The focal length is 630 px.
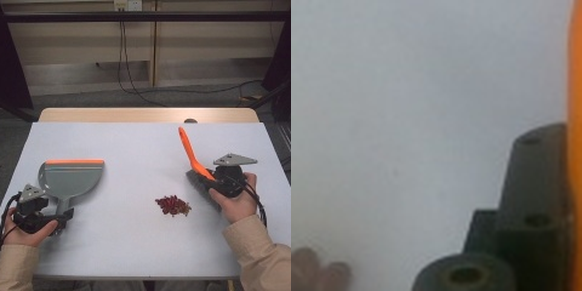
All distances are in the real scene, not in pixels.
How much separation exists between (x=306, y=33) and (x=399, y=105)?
5.0cm

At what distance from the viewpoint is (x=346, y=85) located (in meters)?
0.213

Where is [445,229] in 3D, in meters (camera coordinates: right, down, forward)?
(0.003, 0.023, 0.175)

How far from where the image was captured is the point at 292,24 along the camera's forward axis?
9.28 inches

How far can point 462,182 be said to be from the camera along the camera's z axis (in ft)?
0.598

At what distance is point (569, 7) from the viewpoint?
0.710ft

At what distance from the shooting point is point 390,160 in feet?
0.631

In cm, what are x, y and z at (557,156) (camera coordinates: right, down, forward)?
(1.9, 0.2, 9.6)

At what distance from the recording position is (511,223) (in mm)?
78

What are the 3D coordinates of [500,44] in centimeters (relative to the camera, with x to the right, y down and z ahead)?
(2.2, -3.4, 21.2)

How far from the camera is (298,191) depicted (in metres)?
0.192

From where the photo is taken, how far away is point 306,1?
242mm

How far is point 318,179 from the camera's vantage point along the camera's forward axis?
19.3cm
